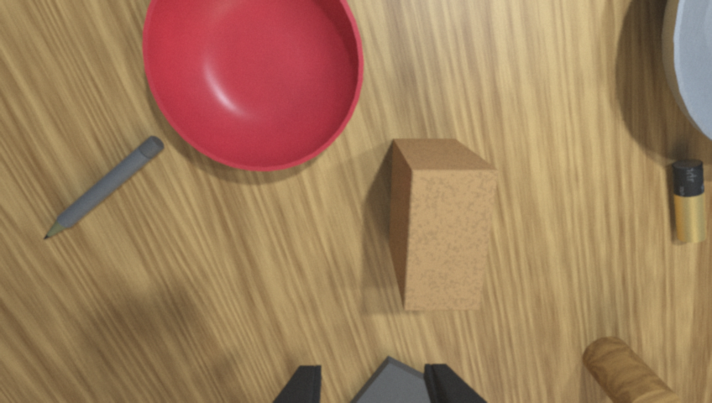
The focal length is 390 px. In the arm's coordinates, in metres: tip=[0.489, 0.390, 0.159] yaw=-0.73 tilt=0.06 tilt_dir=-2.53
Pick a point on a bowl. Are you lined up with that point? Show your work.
Bowl: at (254, 75)
Going straight down, the gripper lands at: (356, 178)
Error right in the image ≈ -0.072 m
Error up in the image ≈ 0.075 m
Image right, in the arm's axes = (cos(yaw), sin(yaw)) = (cos(-0.73), sin(-0.73)) = (0.745, -0.667)
Image up, in the arm's axes = (-sin(yaw), cos(yaw)) = (0.667, 0.745)
Move = error right × image right + error up × image up = -0.072 × (0.745, -0.667) + 0.075 × (0.667, 0.745) = (-0.004, 0.104) m
Goal = tip + move = (0.489, 0.390) + (-0.004, 0.104) = (0.485, 0.494) m
Length of the move = √((-0.004)² + 0.104²) = 0.104 m
Lined up (within 0.02 m)? 0.104 ≥ 0.02, so no
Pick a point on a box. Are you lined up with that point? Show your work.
Box: at (440, 222)
Going straight down, the gripper lands at: (356, 178)
Error right in the image ≈ 0.045 m
Error up in the image ≈ 0.001 m
Image right, in the arm's axes = (cos(yaw), sin(yaw)) = (cos(-0.73), sin(-0.73)) = (0.745, -0.667)
Image up, in the arm's axes = (-sin(yaw), cos(yaw)) = (0.667, 0.745)
Move = error right × image right + error up × image up = 0.045 × (0.745, -0.667) + 0.001 × (0.667, 0.745) = (0.034, -0.029) m
Goal = tip + move = (0.489, 0.390) + (0.034, -0.029) = (0.523, 0.361) m
Length of the move = √(0.034² + (-0.029)²) = 0.045 m
Lined up (within 0.02 m)? 0.045 ≥ 0.02, so no
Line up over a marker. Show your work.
Marker: at (107, 185)
Going straight down, the gripper lands at: (356, 178)
Error right in the image ≈ -0.184 m
Error up in the image ≈ -0.005 m
Image right, in the arm's axes = (cos(yaw), sin(yaw)) = (cos(-0.73), sin(-0.73)) = (0.745, -0.667)
Image up, in the arm's axes = (-sin(yaw), cos(yaw)) = (0.667, 0.745)
Move = error right × image right + error up × image up = -0.184 × (0.745, -0.667) + (-0.005) × (0.667, 0.745) = (-0.140, 0.119) m
Goal = tip + move = (0.489, 0.390) + (-0.140, 0.119) = (0.349, 0.509) m
Length of the move = √((-0.140)² + 0.119²) = 0.184 m
Lined up before the move (within 0.02 m)? 0.184 ≥ 0.02, so no
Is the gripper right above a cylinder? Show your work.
Cylinder: at (625, 374)
Going straight down, the gripper lands at: (356, 178)
Error right in the image ≈ 0.224 m
Error up in the image ≈ -0.153 m
Image right, in the arm's axes = (cos(yaw), sin(yaw)) = (cos(-0.73), sin(-0.73)) = (0.745, -0.667)
Image up, in the arm's axes = (-sin(yaw), cos(yaw)) = (0.667, 0.745)
Move = error right × image right + error up × image up = 0.224 × (0.745, -0.667) + (-0.153) × (0.667, 0.745) = (0.065, -0.263) m
Goal = tip + move = (0.489, 0.390) + (0.065, -0.263) = (0.554, 0.127) m
Length of the move = √(0.065² + (-0.263)²) = 0.271 m
Lined up (within 0.02 m)? 0.271 ≥ 0.02, so no
